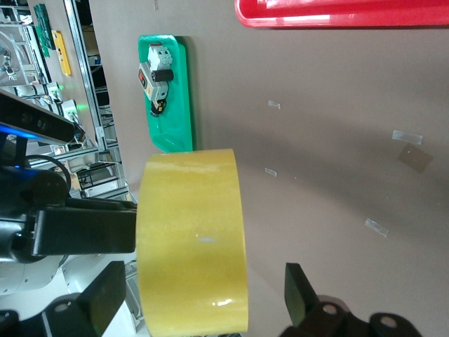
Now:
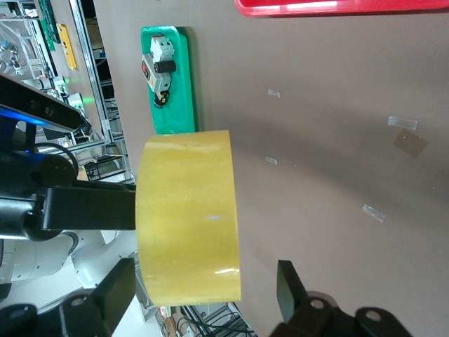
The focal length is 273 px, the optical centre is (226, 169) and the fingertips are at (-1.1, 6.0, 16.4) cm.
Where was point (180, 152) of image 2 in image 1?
[183, 174]
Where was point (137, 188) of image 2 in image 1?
[137, 214]
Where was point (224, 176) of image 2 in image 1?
[231, 201]
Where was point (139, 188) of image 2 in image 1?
[140, 214]
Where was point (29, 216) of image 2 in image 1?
[17, 238]
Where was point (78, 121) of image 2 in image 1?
[71, 133]
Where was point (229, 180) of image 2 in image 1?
[236, 206]
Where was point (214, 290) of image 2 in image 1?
[219, 321]
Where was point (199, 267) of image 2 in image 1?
[204, 299]
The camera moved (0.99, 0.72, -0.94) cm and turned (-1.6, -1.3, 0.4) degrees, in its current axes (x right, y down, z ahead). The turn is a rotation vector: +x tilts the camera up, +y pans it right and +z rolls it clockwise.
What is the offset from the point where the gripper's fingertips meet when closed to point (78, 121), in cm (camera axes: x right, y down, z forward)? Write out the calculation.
In image 1: (71, 133)
Lens distortion: small
With the camera's turn undone = (71, 133) rotated by (1.6, 1.3, -0.4) degrees = (78, 127)
Disparity in y = 127 - 121 = 6 px, too small to triangulate
Estimated depth ≈ 25.7 cm
Right of the camera ≈ -14.1 cm
Down from the camera ≈ -4.6 cm
From the fingertips = (right, down, depth) - fingertips = (-14.1, -4.6, 25.7) - (-1.1, 6.0, 16.4) = (-13.0, -10.6, 9.3) cm
Between the fingers? no
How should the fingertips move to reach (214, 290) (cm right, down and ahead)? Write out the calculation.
In image 1: (219, 321)
Lens distortion: small
With the camera's turn undone = (219, 321) rotated by (1.6, 1.3, -0.4) degrees = (226, 311)
Disparity in y = 311 - 290 = 21 px
Pixels from centre = 311 - 169 = 142 px
Depth = (focal length · move down - pixels from centre · move ahead) / disparity = (273 · 0.72 - 142 · (-0.94)) / 21 = (196.56 - (-133.48)) / 21 = 330.04 / 21 = 15.7 cm
Right of the camera = (x - centre x) · depth / focal length = (214 - 226) · 15.7 / 273 = -0.7 cm
Down from the camera = (y - centre y) · depth / focal length = (290 - 169) · 15.7 / 273 = 7.0 cm
From the fingertips = (right, down, depth) - fingertips = (-0.7, 7.0, 15.7) - (-1.1, 6.0, 16.4) = (0.4, 1.0, -0.7) cm
Between the fingers? yes
